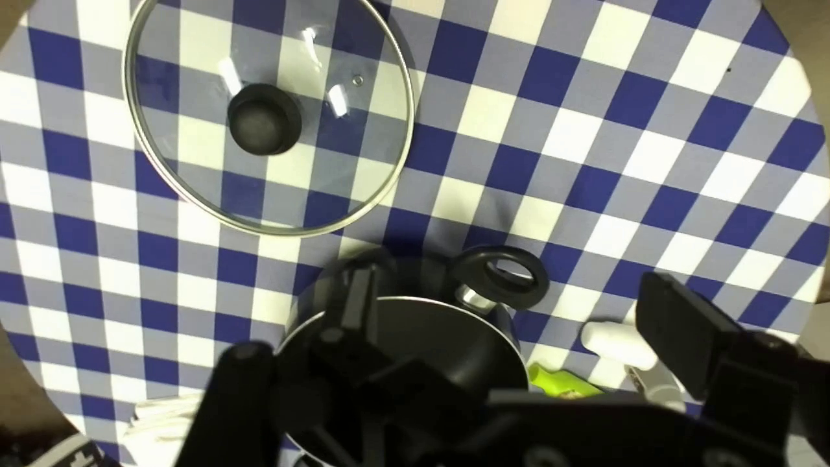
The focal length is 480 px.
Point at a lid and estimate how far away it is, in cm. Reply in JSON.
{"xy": [269, 86], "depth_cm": 37.3}
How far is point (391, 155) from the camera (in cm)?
42.9
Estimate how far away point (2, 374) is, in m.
1.49
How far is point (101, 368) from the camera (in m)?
0.57
